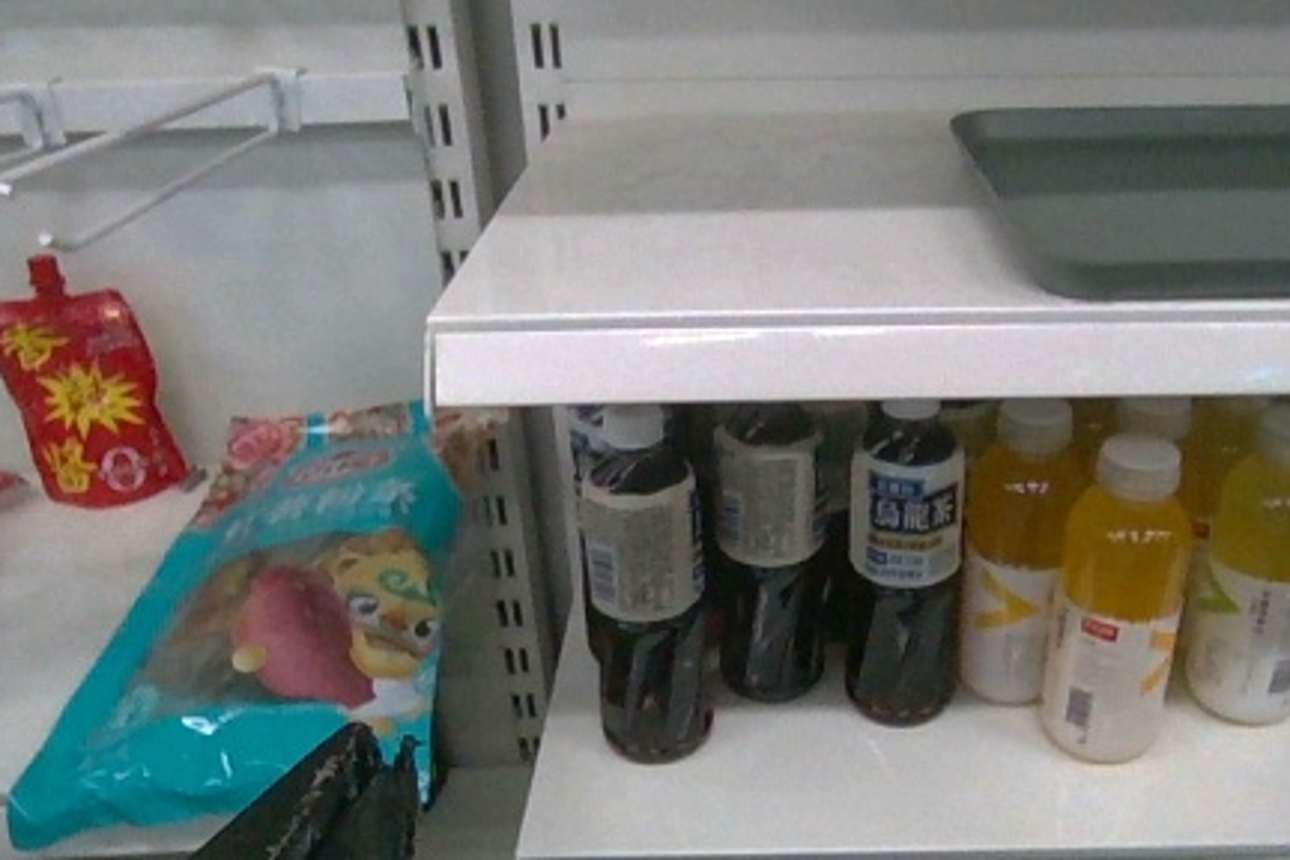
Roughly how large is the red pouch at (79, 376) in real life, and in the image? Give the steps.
Actual size ≈ 17.5 cm
Endpoints: (31, 261), (132, 503)
Apparent size = √((132 − 31)² + (503 − 261)²) = 262 px
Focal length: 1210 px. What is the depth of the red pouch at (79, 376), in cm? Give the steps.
Depth = focal length × actual size ÷ apparent size = 1210 × 17.5 ÷ 262 = 80.8 cm
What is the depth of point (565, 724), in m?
0.718
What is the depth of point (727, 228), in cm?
58.1
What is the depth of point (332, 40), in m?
0.759
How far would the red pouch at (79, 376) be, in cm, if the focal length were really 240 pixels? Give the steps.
Depth = focal length × actual size ÷ apparent size = 240 × 17.5 ÷ 262 = 16.0 cm
